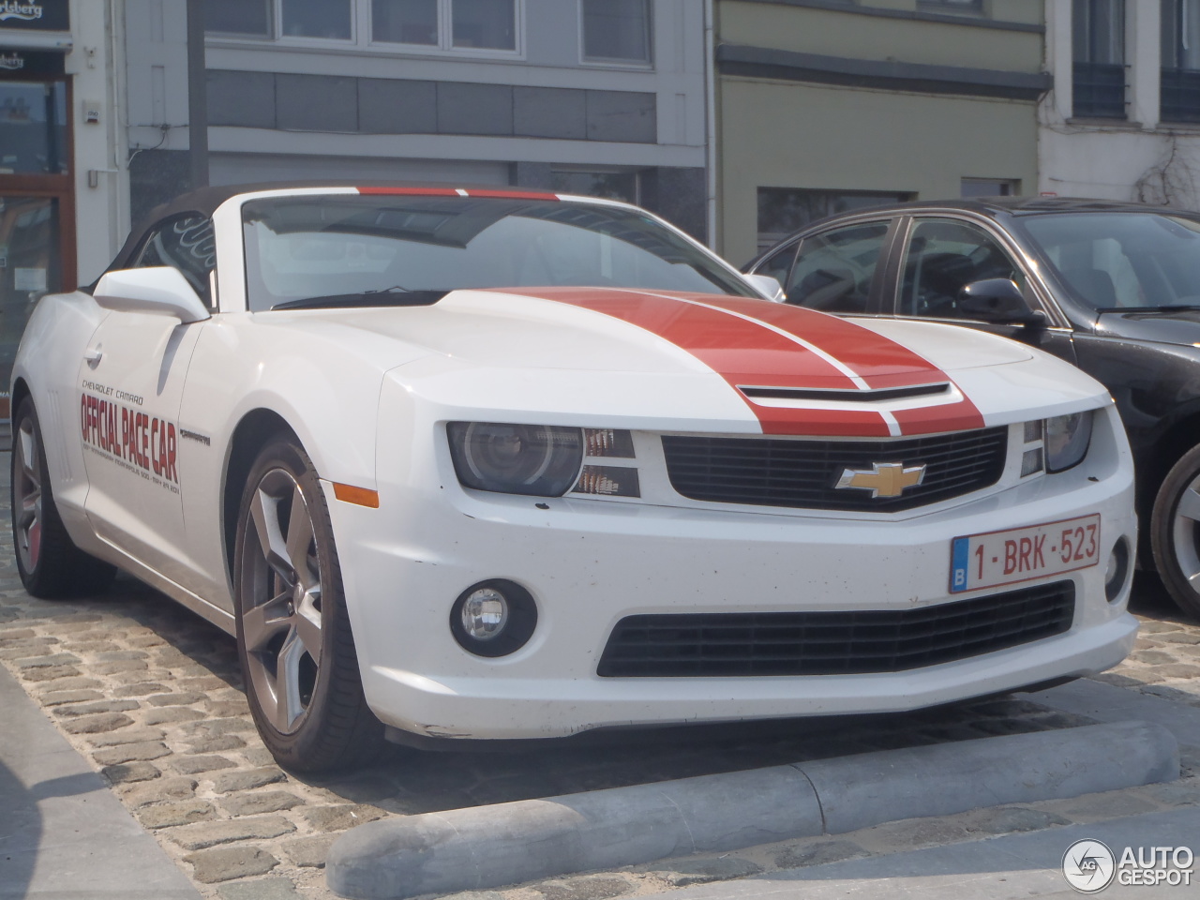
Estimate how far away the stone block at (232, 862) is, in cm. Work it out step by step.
Opposite edges: (193, 868), (276, 859)
Actual size ≈ 16.1 cm
Size in the image = √((276 − 193)² + (868 − 859)²) = 83 px
Focal length ≈ 1450 px
Distance = focal length × actual size ÷ size in the image = 1450 × 16.1 ÷ 83 = 281.3 cm
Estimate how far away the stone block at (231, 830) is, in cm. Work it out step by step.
Opposite edges: (173, 840), (290, 822)
Actual size ≈ 24.4 cm
Size in the image = √((290 − 173)² + (840 − 822)²) = 118 px
Distance = focal length × actual size ÷ size in the image = 1450 × 24.4 ÷ 118 = 299.8 cm
